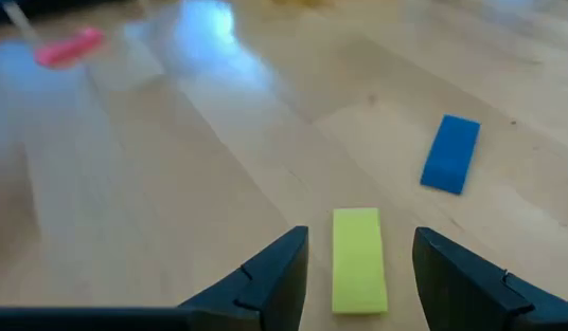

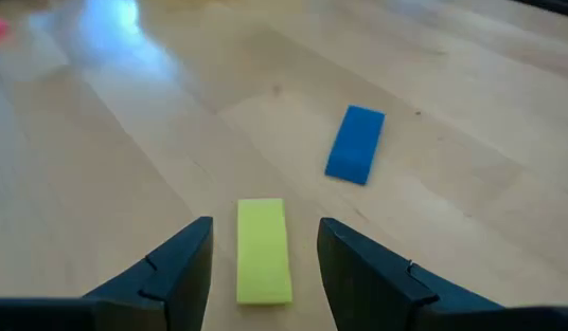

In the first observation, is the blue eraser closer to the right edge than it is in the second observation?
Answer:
yes
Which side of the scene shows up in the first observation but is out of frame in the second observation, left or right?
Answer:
left
